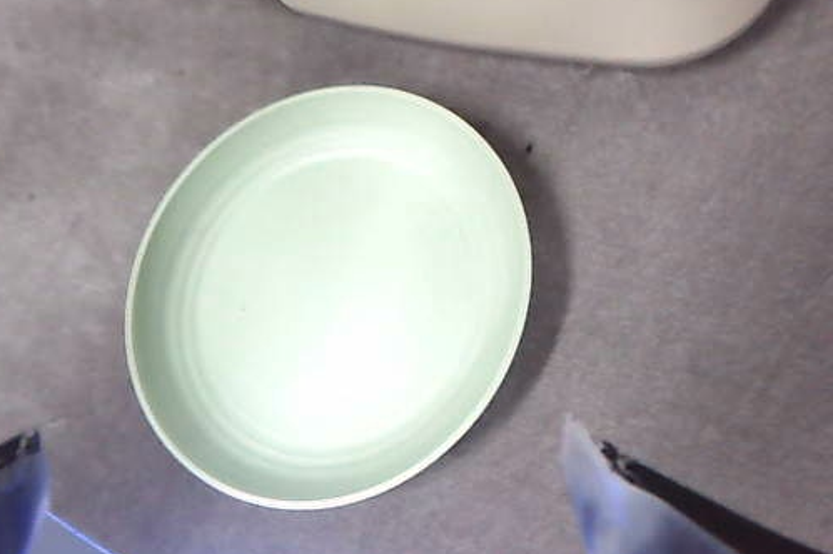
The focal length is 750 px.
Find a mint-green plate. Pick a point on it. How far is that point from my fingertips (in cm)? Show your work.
Where the fingertips would meet: at (311, 451), depth: about 13.4 cm
Mint-green plate: at (329, 284), depth: about 35.5 cm
Ahead = object depth - fingertip depth = 35.5 - 13.4 = 22.1 cm
Right of the fingertips: about 0.8 cm
Down from the fingertips: about -3.6 cm
Total distance = sqrt(ahead^2 + right^2 + down^2) = sqrt(22.1^2 + 0.8^2 + (-3.6)^2) = 22.4 cm
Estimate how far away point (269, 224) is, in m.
0.38
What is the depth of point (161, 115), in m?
0.43
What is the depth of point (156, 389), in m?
0.36
